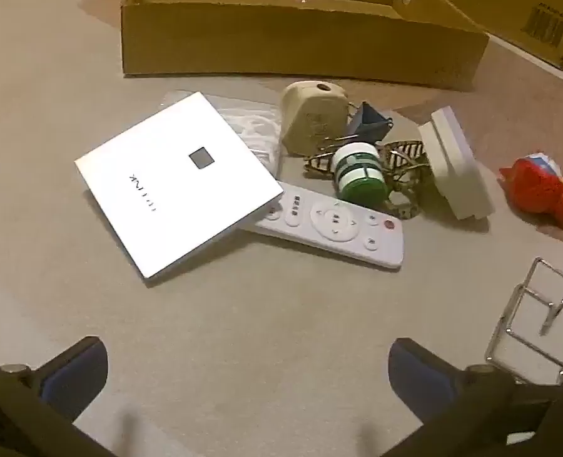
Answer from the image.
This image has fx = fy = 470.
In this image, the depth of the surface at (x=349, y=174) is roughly 11.2 inches.
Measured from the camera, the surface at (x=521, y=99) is 18.1 inches away.
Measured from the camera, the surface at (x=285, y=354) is 8.7 inches away.
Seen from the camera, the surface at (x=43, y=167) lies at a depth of 10.9 inches.
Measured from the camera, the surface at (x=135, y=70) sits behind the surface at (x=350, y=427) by 6.1 inches.
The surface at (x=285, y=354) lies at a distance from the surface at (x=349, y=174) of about 4.7 inches.
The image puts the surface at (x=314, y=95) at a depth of 11.6 inches.
